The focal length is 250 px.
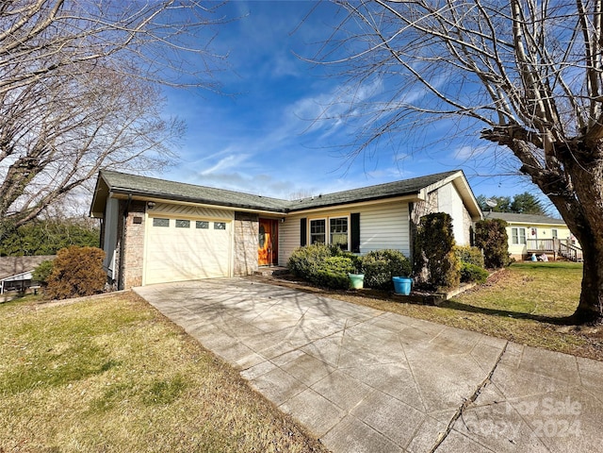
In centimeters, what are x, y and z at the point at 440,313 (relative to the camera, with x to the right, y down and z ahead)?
(297, 186, 526)

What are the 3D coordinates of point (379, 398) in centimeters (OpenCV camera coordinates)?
(76, 168, 241)

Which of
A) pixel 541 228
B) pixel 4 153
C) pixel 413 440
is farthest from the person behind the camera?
pixel 541 228

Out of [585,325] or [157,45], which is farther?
[585,325]

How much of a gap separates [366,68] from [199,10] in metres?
2.23

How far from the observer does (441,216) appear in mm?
7133

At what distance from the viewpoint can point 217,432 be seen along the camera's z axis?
2004mm

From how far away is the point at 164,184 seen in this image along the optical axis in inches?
399

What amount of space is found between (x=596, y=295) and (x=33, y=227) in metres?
26.7

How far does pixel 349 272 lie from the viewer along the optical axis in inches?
316

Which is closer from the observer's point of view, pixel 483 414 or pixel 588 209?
pixel 483 414

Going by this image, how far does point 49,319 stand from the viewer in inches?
188

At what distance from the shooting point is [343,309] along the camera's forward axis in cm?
557

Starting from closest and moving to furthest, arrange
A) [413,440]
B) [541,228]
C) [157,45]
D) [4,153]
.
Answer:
[413,440] → [157,45] → [4,153] → [541,228]

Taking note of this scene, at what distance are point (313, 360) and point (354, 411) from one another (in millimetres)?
1004

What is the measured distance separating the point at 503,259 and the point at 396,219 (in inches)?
323

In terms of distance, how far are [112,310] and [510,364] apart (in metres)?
6.99

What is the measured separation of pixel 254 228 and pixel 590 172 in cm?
976

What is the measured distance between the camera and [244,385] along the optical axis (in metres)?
2.63

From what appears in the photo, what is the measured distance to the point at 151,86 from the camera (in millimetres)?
3615

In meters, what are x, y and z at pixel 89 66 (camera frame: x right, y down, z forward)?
(-2.55, -1.92, 2.97)

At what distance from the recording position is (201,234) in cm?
941

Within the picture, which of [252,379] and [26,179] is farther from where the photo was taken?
[26,179]
